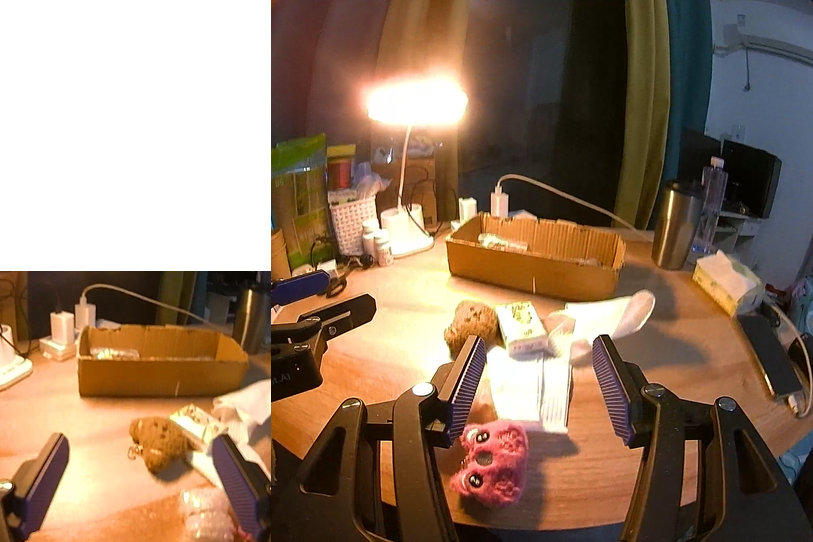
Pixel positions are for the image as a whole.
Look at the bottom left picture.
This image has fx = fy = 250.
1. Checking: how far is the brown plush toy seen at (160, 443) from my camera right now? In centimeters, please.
25.3
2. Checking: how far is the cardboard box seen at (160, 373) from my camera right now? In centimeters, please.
34.5
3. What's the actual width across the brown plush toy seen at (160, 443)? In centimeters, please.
6.7
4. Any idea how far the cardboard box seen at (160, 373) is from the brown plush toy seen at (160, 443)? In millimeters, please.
119
